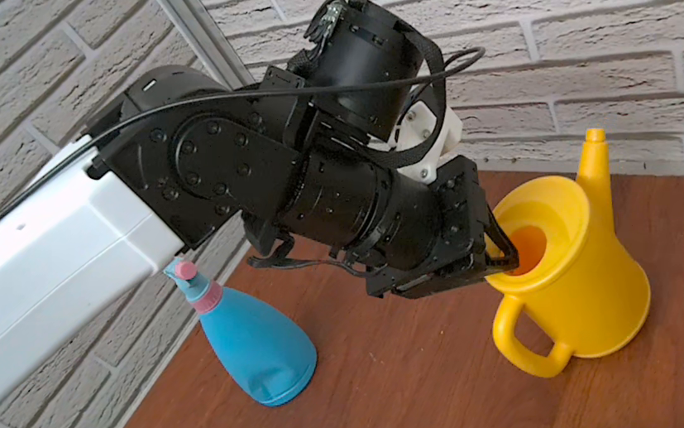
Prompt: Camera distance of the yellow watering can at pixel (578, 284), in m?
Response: I'd say 0.395 meters.

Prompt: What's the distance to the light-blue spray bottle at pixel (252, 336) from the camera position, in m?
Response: It's roughly 0.565 meters from the lens.

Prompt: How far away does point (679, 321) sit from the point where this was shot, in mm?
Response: About 435 millimeters from the camera.

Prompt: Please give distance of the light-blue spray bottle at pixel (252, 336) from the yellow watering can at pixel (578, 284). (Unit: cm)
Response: Best guess: 32.0 centimeters.

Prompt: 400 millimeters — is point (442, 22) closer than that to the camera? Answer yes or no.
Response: No

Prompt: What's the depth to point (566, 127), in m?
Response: Looks like 0.619 meters.

